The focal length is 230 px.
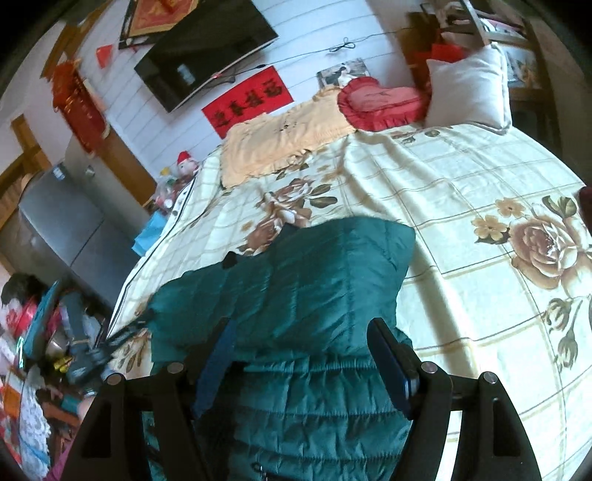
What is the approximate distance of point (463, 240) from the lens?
25.5 cm

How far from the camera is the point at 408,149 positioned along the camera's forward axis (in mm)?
452

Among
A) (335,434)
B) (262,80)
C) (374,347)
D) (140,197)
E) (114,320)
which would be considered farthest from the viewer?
(140,197)

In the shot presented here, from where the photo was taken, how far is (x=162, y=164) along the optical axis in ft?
4.18

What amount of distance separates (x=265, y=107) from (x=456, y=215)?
44.92 inches

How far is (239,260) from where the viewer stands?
1.418 ft

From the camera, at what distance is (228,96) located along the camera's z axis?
965 millimetres

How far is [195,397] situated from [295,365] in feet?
0.65

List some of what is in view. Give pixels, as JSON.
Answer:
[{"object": "grey fridge", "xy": [59, 173]}]

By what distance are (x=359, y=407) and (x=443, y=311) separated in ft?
0.44

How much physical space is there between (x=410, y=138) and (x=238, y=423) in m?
0.69

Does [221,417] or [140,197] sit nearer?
[221,417]

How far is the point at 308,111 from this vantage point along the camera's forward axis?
86.1 cm

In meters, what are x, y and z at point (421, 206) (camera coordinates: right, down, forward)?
(0.203, -0.093, 0.328)

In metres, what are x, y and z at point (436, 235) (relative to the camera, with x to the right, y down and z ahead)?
(0.197, -0.039, 0.283)

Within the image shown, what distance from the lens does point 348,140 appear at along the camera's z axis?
2.438 feet

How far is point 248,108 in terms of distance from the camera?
102.2 centimetres

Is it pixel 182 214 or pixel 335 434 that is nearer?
pixel 335 434
